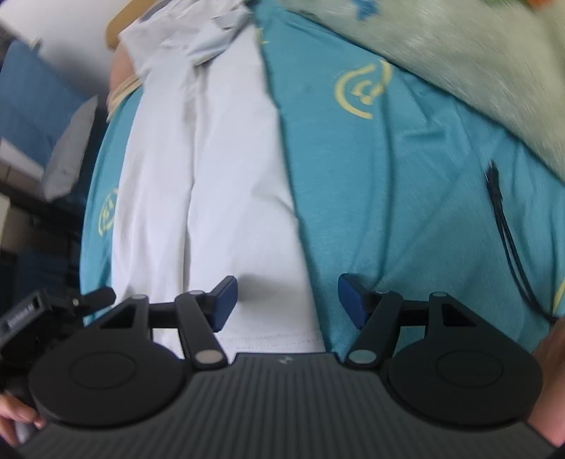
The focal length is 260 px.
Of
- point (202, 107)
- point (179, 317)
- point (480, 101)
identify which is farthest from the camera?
point (202, 107)

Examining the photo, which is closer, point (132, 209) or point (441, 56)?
point (441, 56)

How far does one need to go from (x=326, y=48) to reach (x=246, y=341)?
0.30 metres

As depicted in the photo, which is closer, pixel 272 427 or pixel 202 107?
pixel 272 427

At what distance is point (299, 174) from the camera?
0.21 meters

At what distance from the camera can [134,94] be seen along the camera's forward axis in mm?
480

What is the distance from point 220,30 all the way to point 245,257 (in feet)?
1.28

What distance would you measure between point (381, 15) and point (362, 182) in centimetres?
16.0

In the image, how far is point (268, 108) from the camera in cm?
23.4

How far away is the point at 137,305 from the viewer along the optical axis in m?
0.08

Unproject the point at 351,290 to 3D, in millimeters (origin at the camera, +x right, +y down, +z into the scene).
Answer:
(29, 31, 112)

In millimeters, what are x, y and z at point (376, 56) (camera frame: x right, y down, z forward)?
(91, -169, 221)

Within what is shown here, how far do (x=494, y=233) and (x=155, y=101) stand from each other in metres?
0.49

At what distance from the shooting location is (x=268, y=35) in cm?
30.8

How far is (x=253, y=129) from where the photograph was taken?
0.23 m

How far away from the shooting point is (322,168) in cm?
20.5

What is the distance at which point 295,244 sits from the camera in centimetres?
18.0

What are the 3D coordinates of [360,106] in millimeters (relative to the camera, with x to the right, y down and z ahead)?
(65, -100, 211)

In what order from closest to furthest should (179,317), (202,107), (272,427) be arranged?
(272,427)
(179,317)
(202,107)

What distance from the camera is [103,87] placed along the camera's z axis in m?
0.88

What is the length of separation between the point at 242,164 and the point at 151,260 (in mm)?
135

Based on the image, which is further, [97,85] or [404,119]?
[97,85]

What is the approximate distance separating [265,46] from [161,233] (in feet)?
0.90
